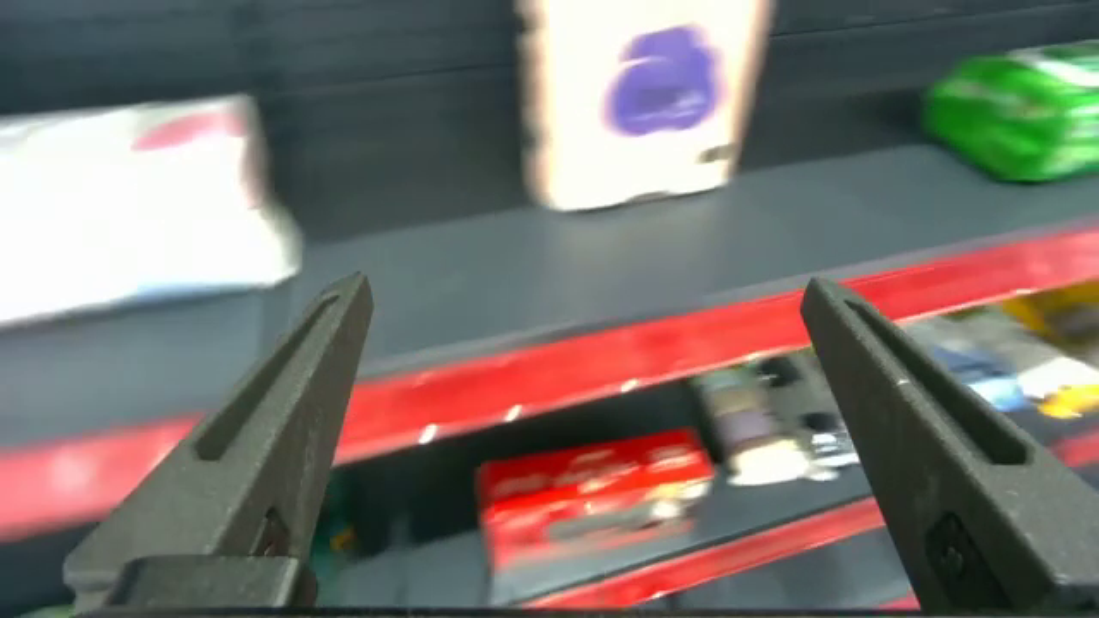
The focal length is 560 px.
[request] Tell me the distance between the camera and the red box at (586,498). Report lengths in centimeters.
[reply] ~59.4 centimeters.
[request] What size is the red box at (586,498) along its longest edge (centimeters)?
[reply] ~25.2 centimeters.
